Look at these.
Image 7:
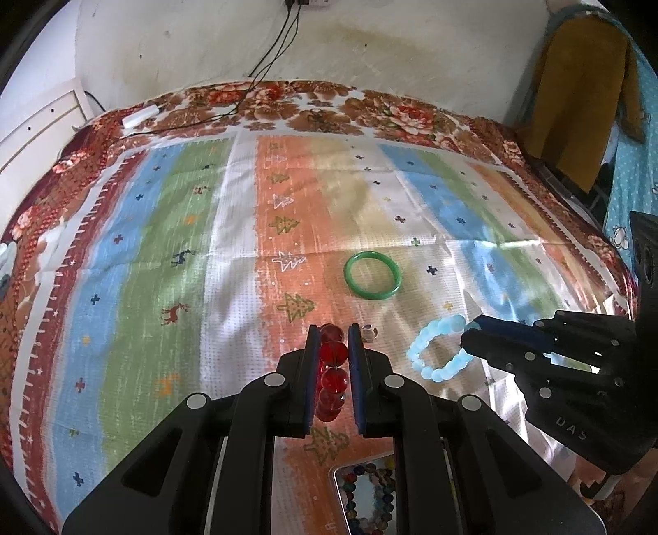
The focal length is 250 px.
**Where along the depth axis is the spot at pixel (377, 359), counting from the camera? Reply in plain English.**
9.1 centimetres.

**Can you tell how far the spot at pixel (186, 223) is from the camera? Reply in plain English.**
Somewhere near 32.3 centimetres.

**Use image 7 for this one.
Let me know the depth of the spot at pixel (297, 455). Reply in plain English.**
I'd say 17.2 centimetres.

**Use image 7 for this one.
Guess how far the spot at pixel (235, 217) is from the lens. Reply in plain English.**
It's 34.7 centimetres away.

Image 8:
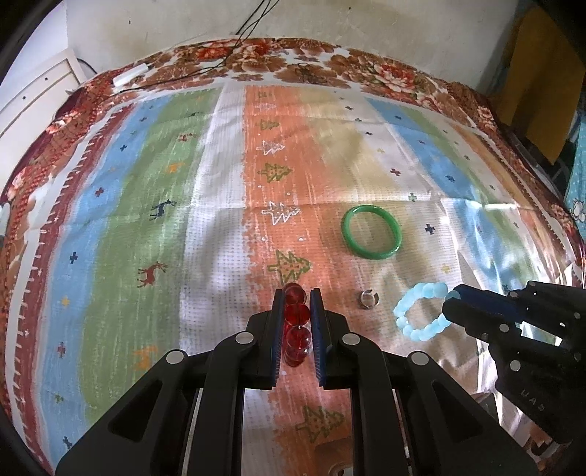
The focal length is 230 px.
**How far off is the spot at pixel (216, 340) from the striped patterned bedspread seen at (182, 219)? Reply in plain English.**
13.5 centimetres or so.

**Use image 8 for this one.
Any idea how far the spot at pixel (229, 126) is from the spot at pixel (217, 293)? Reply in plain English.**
Approximately 28.6 centimetres.

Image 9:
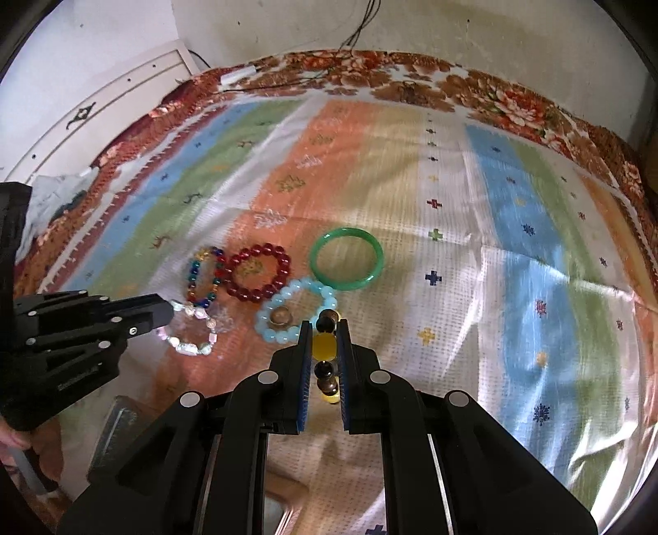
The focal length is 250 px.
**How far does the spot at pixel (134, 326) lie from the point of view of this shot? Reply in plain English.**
11.7 centimetres from the camera.

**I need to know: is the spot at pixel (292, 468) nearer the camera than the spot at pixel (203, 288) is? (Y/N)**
Y.

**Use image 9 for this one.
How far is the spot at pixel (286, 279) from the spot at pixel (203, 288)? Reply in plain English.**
Close to 8.8 centimetres.

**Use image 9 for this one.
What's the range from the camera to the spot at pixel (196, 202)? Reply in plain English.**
Depth: 31.9 centimetres.

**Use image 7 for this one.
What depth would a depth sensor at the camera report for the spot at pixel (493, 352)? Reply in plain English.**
Maybe 12.0 centimetres.

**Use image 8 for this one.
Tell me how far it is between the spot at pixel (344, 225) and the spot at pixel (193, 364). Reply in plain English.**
21.4 centimetres or so.

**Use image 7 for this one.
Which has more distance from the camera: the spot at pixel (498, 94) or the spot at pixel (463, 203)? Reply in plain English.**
The spot at pixel (498, 94), it's more distant.

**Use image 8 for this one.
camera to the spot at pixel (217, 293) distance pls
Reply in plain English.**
It's roughly 18.8 centimetres from the lens.

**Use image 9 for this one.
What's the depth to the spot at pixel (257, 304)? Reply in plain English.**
Depth: 22.8 centimetres.

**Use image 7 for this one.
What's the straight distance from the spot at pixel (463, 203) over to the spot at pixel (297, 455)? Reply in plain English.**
Best guess: 54.5 centimetres.

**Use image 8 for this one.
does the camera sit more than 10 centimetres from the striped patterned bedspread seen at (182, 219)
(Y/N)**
Y.

